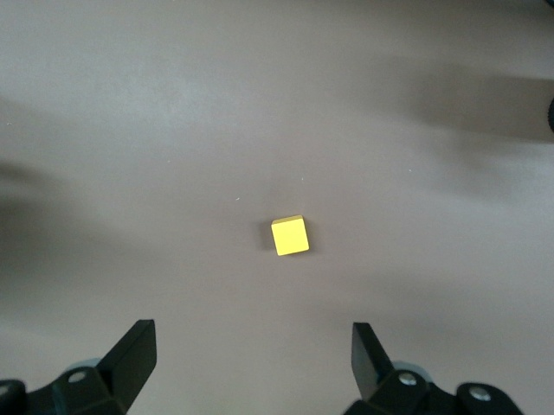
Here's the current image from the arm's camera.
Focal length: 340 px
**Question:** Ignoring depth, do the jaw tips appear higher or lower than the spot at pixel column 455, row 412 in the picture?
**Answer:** higher

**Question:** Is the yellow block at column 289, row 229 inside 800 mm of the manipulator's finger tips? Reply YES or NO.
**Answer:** YES

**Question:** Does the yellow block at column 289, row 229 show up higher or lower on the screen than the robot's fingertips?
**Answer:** higher

